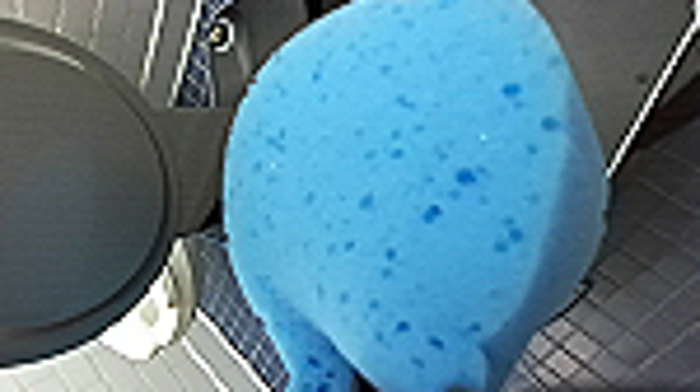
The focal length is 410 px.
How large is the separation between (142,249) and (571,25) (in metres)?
0.443

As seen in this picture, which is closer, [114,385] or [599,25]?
[599,25]

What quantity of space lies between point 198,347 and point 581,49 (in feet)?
3.968

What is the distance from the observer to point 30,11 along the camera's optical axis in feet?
2.994

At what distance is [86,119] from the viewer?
160 mm

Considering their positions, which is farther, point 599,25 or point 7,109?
point 599,25

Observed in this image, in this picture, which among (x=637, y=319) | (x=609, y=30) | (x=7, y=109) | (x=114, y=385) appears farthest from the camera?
(x=114, y=385)

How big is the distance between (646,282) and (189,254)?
74.9cm

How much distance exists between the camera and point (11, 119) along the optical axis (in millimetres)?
141

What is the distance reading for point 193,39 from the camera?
43.84 inches

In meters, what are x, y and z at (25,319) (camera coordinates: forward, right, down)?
(0.143, -0.120, 0.046)

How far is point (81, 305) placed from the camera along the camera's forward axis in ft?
0.516

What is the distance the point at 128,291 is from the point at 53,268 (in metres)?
0.032

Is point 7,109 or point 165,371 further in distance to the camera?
point 165,371

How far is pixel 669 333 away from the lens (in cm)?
65.0

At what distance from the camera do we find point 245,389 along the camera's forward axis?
115.6 cm

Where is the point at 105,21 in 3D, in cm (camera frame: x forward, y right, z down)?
(105.3, -65.3, -46.7)

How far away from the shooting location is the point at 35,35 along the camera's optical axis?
0.151 m

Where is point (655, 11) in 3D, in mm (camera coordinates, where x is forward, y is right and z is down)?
(386, 279, -169)

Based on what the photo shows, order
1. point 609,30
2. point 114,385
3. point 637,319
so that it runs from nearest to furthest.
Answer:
1. point 609,30
2. point 637,319
3. point 114,385

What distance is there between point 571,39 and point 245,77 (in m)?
0.471

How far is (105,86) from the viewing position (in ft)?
0.551

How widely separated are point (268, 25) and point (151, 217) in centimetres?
53.9
